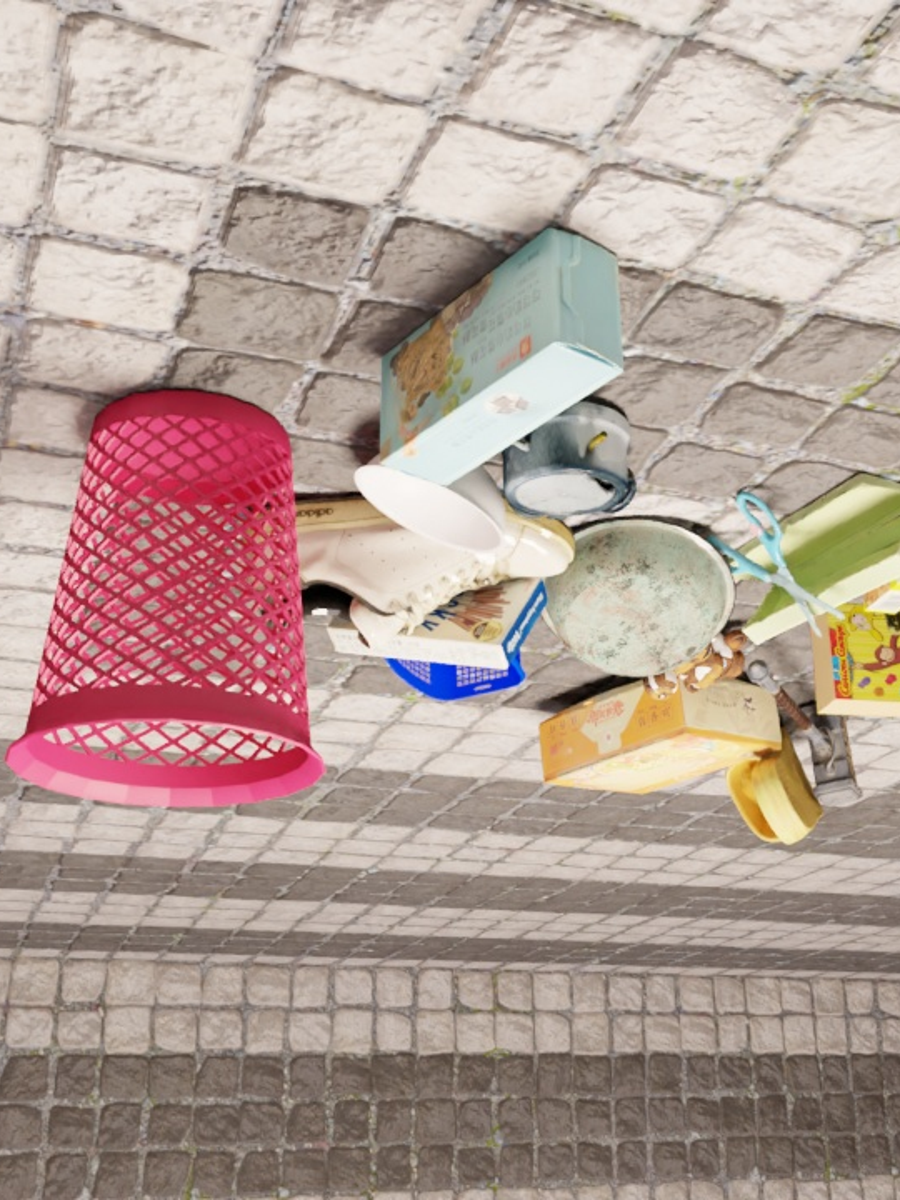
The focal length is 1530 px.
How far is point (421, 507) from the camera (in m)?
1.008
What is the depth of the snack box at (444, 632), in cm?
116.2
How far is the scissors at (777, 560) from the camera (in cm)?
115.8
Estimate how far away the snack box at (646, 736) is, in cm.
150.6
